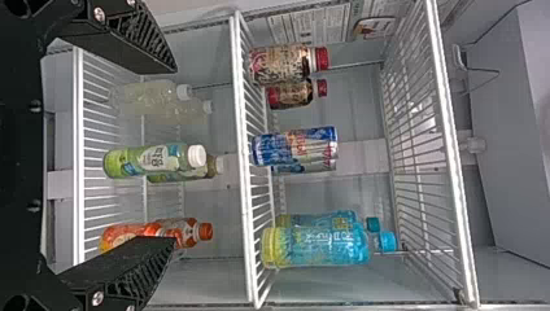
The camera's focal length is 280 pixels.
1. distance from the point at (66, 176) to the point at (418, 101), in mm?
about 977 millimetres
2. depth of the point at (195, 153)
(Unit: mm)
about 490 millimetres
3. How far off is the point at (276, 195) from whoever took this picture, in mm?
about 695 millimetres
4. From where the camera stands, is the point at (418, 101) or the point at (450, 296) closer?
the point at (450, 296)
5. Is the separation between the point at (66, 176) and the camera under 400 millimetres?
no
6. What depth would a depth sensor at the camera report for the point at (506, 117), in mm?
about 550 millimetres
